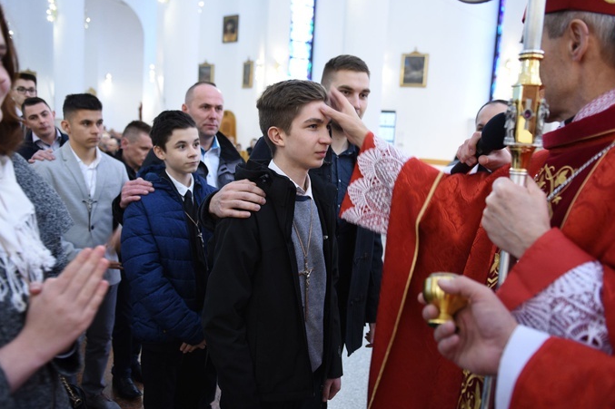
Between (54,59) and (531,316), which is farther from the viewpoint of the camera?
(54,59)

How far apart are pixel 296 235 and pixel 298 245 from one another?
38 mm

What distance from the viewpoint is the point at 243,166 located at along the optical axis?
1824 millimetres

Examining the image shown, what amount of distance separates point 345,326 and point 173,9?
959 cm

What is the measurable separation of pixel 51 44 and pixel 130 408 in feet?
46.6

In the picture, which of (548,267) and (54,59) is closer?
(548,267)

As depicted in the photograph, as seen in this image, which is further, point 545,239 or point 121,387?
point 121,387

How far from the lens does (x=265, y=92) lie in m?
1.93

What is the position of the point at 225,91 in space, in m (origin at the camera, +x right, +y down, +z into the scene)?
(-2.93, -4.07, 16.65)

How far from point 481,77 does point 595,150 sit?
16007mm

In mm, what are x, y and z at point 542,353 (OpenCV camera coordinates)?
(467, 296, 914)

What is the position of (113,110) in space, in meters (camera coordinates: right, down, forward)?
(-8.36, -4.06, 20.04)

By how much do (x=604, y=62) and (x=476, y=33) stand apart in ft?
53.3

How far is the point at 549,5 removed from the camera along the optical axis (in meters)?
1.21

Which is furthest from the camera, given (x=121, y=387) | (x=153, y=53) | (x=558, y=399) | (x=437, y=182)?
(x=153, y=53)

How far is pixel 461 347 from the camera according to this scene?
3.37 feet

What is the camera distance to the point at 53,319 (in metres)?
0.95

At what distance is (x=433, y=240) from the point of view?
1548 millimetres

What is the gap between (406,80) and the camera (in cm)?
1617

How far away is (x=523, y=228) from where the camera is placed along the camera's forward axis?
1036mm

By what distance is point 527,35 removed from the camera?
1.04 meters

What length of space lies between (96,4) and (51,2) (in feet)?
23.5

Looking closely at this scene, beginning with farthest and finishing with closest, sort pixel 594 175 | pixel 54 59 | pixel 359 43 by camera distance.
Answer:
pixel 54 59
pixel 359 43
pixel 594 175
